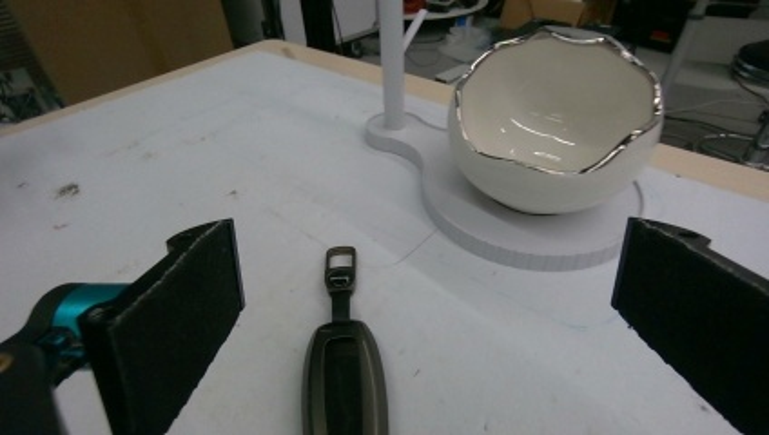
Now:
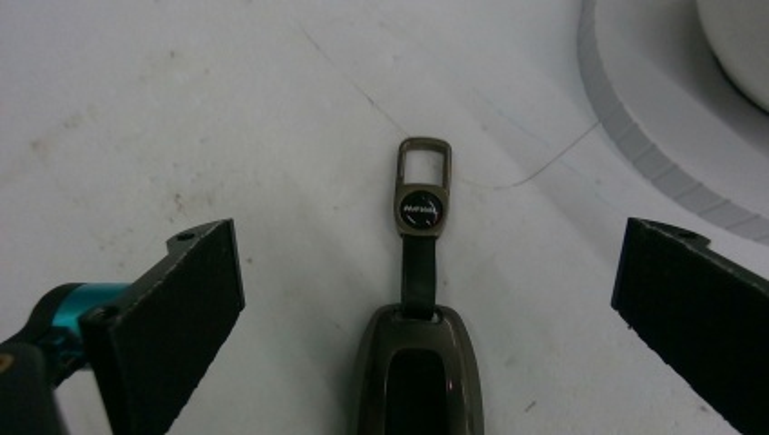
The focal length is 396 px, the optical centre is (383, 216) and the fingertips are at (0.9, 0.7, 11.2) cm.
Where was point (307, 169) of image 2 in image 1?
[273, 273]
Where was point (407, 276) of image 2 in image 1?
[334, 311]
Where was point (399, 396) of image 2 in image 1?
[333, 364]
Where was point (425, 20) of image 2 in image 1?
[338, 196]
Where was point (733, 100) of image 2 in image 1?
[499, 208]
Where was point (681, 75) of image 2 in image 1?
[470, 201]
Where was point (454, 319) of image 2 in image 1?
[362, 323]
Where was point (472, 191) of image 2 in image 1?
[370, 270]
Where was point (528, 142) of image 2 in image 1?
[400, 243]
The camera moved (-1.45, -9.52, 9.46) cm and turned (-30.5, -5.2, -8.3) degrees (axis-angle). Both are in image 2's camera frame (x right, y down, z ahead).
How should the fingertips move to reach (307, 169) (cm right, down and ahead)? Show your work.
Same point in image 1: (273, 273)
Lens distortion: small
Without the rotation = (273, 273) rotated by (30.5, 5.2, 8.3) degrees = (313, 40)
Shift in y = 40 - 169 = -129 px
Pixels from centre = 40 - 216 = -176 px
Depth = (focal length * move down - pixels from centre * move ahead) / shift = (396 * (-9.52) - (-176) * 9.46) / (-129) = (-3769.92 - (-1664.96)) / (-129) = -2104.96 / (-129) = 16.3 cm
Right of the camera = (x - centre x) * depth / focal length = (307 - 383) * 16.3 / 396 = -3.1 cm
Down from the camera = (y - centre y) * depth / focal length = (169 - 216) * 16.3 / 396 = -1.9 cm
Offset = (right, down, depth) - fingertips = (-3.1, -1.9, 16.3) - (0.9, 0.7, 11.2) = (-4.0, -2.6, 5.1) cm
Is that point where the fingertips would close? no
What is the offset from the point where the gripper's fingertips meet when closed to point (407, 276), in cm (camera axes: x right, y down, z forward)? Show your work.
Same point in image 1: (334, 311)
Lens distortion: small
Without the rotation = (334, 311) rotated by (30.5, 5.2, 8.3) degrees = (373, 90)
Shift in y = 90 - 276 = -186 px
Pixels from centre = 90 - 216 = -126 px
Depth = (focal length * move down - pixels from centre * move ahead) / shift = (396 * (-9.52) - (-126) * 9.46) / (-186) = (-3769.92 - (-1191.96)) / (-186) = -2577.96 / (-186) = 13.9 cm
Right of the camera = (x - centre x) * depth / focal length = (407 - 383) * 13.9 / 396 = 0.8 cm
Down from the camera = (y - centre y) * depth / focal length = (276 - 216) * 13.9 / 396 = 2.1 cm
Offset = (right, down, depth) - fingertips = (0.8, 2.1, 13.9) - (0.9, 0.7, 11.2) = (-0.1, 1.4, 2.7) cm
Is that point where the fingertips would close? no
